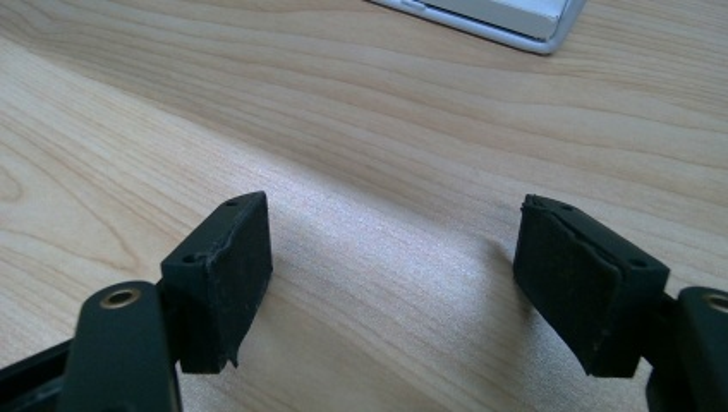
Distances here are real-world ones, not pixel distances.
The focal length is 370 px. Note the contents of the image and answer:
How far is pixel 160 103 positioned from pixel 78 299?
0.232ft

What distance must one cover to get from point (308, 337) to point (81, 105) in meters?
0.118

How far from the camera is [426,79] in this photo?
0.140m

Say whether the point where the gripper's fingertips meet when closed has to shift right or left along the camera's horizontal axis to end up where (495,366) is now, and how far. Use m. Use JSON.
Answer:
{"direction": "right", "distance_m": 0.024}

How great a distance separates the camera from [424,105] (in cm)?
13.4

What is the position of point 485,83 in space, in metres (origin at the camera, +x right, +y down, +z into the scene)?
(0.046, -0.046, 0.140)

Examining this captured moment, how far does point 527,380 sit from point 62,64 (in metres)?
0.192

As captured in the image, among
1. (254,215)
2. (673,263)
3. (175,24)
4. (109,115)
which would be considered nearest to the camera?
(254,215)

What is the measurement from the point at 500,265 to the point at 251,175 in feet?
0.264

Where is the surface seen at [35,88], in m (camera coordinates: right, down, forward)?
(-0.121, -0.043, 0.137)

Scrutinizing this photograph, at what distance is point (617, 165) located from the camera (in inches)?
4.82

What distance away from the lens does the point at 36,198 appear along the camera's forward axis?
115mm

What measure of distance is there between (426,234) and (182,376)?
73mm

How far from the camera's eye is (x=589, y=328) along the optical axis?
68 millimetres

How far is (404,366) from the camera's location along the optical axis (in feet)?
0.304

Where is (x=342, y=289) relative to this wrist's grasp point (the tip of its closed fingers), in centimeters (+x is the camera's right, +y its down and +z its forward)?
(-1.5, 1.6, -1.0)

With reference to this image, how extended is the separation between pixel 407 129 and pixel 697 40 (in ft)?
0.430

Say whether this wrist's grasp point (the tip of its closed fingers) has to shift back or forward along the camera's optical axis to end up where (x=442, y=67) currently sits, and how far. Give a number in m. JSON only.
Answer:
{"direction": "forward", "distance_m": 0.031}

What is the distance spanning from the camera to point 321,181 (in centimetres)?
11.9

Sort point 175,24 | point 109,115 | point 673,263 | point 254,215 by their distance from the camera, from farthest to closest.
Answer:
1. point 175,24
2. point 109,115
3. point 673,263
4. point 254,215

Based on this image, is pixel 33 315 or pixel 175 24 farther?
pixel 175 24

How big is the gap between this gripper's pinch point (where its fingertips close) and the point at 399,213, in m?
0.005

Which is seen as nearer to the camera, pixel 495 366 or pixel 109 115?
pixel 495 366

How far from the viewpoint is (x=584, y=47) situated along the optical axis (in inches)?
5.89

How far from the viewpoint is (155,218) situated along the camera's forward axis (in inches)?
4.40

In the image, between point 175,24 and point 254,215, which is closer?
point 254,215

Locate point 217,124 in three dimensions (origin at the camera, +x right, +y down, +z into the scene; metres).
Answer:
(-0.051, -0.028, 0.129)
